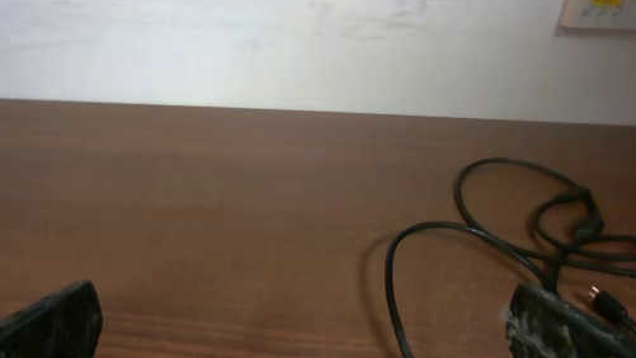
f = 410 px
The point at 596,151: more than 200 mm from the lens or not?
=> yep
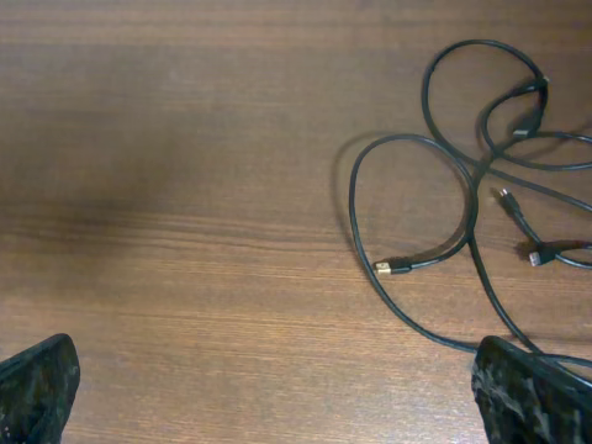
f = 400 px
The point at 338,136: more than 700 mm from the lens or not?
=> nope
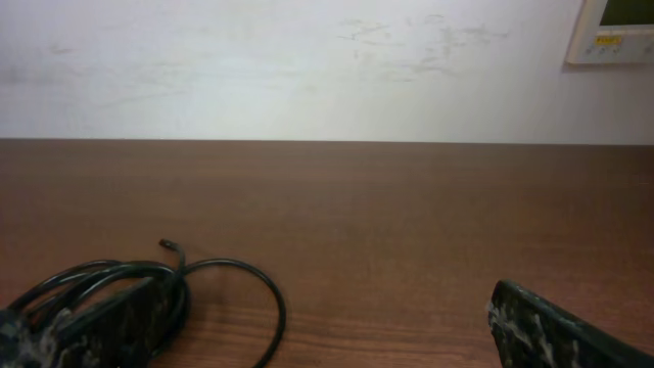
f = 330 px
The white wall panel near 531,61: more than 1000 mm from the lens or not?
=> nope
